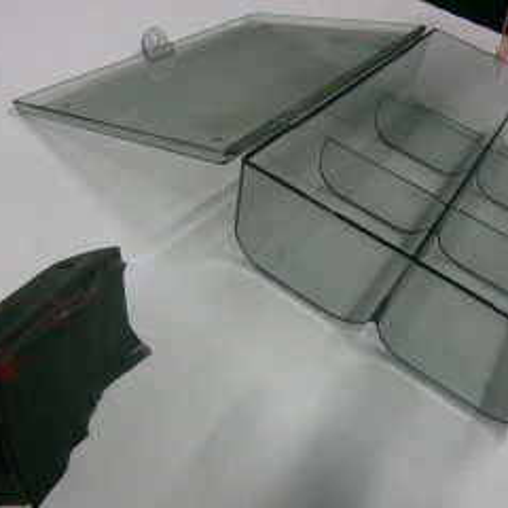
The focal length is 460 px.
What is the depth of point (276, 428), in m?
0.136
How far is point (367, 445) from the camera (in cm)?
13.8
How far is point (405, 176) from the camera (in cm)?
23.0
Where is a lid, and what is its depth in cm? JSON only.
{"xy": [197, 98], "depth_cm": 24.4}
